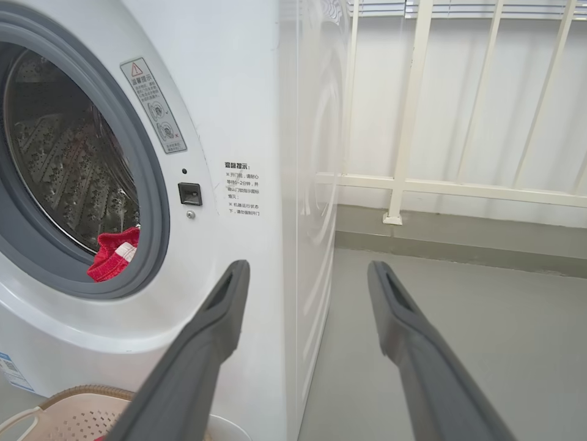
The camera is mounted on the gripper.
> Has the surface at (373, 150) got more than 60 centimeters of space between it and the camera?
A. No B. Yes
B. Yes
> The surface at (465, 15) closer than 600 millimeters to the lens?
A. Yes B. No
B. No
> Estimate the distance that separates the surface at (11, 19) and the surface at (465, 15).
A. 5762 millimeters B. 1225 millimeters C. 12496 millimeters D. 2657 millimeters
B. 1225 millimeters
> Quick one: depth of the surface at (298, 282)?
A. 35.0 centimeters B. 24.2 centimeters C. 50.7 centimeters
A. 35.0 centimeters
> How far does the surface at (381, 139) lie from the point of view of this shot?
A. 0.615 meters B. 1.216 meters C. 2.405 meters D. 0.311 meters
B. 1.216 meters
